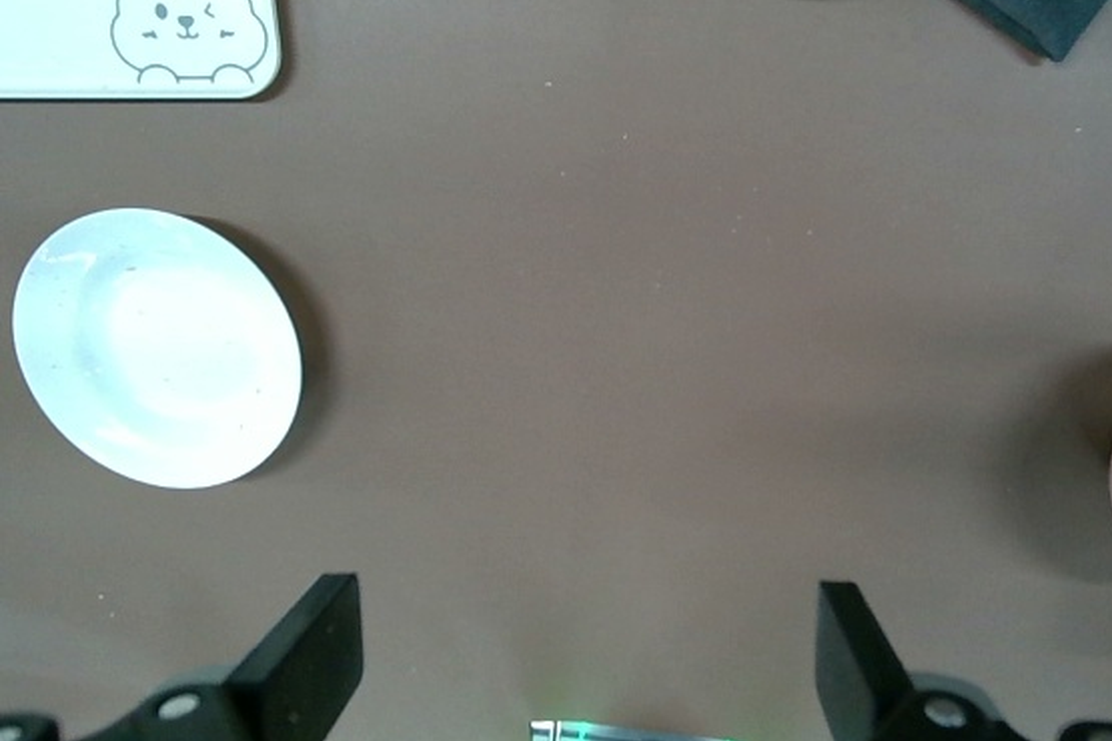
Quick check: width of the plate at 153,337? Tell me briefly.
227 mm wide.
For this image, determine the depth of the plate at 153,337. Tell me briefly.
About 614 mm from the camera.
